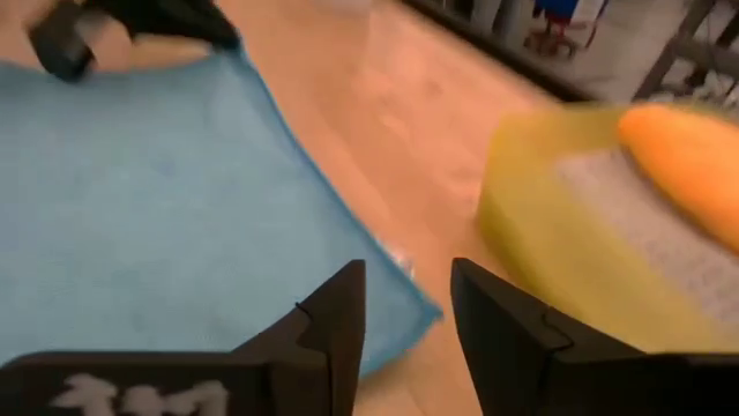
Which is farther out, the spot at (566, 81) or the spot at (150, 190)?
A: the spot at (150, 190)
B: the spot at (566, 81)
B: the spot at (566, 81)

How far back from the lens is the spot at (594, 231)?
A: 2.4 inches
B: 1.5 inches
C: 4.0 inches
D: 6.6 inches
D: 6.6 inches

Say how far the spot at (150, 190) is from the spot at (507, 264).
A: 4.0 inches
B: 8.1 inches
B: 8.1 inches

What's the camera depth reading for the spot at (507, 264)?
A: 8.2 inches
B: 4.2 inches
A: 8.2 inches

